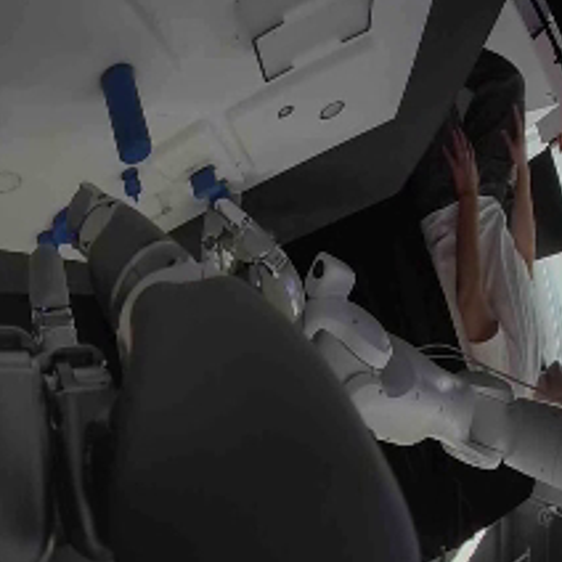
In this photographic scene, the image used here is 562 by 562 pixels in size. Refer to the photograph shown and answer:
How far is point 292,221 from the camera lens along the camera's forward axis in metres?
0.69

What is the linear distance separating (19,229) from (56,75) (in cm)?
17.5

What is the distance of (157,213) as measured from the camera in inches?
14.13

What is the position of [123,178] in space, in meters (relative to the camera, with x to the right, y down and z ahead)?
(-0.121, -0.068, 0.262)

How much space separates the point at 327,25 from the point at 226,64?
6.2 cm

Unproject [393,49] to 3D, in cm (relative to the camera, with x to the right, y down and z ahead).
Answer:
(9.6, -13.9, 26.3)

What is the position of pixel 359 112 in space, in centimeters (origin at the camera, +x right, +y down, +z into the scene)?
(8.2, -12.9, 34.8)

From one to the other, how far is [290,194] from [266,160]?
0.557ft

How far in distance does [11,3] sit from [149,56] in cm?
7.2

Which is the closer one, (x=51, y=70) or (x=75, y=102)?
(x=51, y=70)

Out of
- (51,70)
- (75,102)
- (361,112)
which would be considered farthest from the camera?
(361,112)

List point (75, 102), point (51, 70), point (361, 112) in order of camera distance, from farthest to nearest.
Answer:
point (361, 112) → point (75, 102) → point (51, 70)

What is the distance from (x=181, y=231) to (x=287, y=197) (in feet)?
0.55

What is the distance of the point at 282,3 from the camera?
6.30 inches

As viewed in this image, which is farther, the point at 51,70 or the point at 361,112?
the point at 361,112

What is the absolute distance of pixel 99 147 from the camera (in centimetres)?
20.7

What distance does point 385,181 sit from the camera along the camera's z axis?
684 mm

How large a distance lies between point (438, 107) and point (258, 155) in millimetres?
255

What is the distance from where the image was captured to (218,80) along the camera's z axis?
214mm

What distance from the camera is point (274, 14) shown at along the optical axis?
16.3 centimetres

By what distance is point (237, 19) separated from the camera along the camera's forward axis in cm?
17.5

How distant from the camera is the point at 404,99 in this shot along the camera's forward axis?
1.226ft
